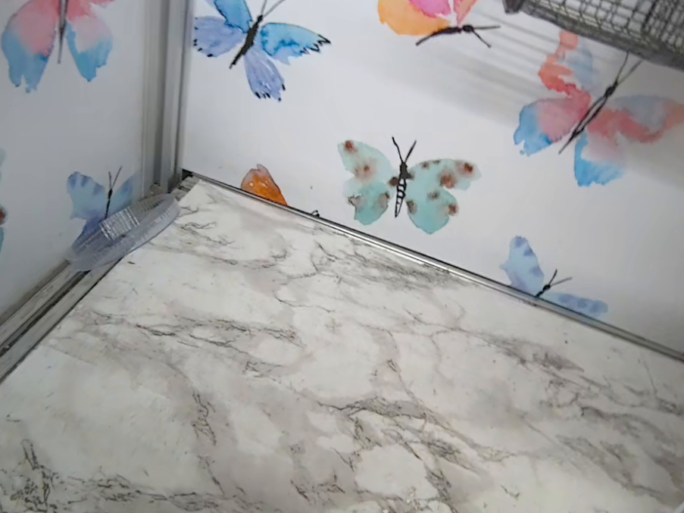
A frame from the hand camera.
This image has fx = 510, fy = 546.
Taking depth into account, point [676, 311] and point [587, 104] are 9.8 inches apart.
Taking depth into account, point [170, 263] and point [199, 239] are 1.7 inches apart.
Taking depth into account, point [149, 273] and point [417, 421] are 9.8 inches apart.
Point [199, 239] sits 19.0 inches from the camera.
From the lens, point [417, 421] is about 15.2 inches away.
